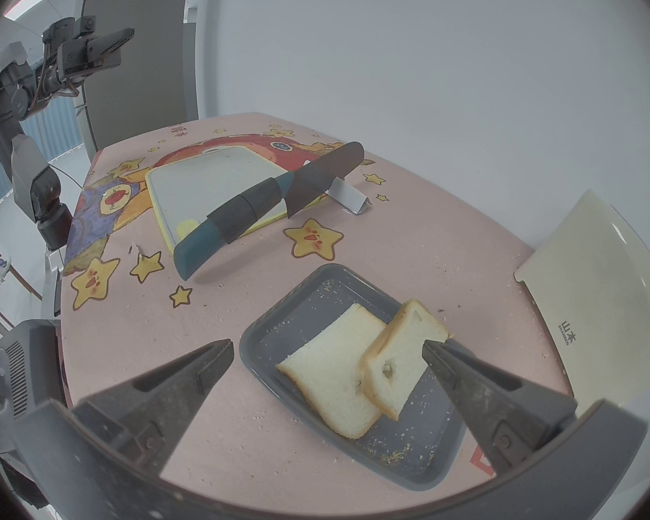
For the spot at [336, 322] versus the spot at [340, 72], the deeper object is the spot at [340, 72].
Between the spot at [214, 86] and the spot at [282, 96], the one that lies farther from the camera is the spot at [214, 86].
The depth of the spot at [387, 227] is 9.5 in.
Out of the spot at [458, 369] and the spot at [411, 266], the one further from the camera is the spot at [411, 266].
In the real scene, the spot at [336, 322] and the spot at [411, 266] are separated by 4.3 in, point to point.
